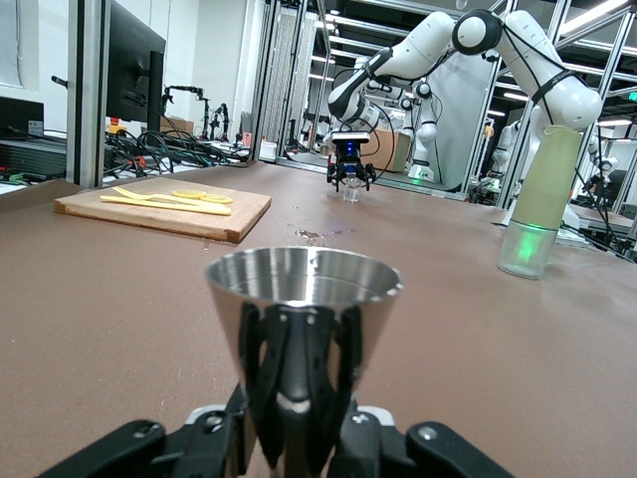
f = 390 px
For the tool tip to get to the metal cup at pixel (304, 311), move it 0.7 centimetres right, 5.5 centimetres up and 7.8 centimetres back.
